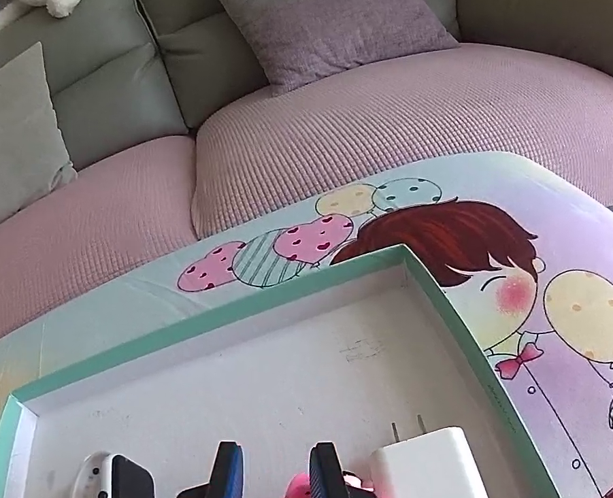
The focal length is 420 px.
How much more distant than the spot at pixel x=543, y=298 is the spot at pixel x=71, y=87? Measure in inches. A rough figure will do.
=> 24
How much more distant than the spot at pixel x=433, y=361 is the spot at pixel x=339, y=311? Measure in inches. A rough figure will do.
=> 2
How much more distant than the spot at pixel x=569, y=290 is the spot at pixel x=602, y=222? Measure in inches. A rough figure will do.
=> 2
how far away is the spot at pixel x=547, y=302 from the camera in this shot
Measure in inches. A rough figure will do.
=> 8
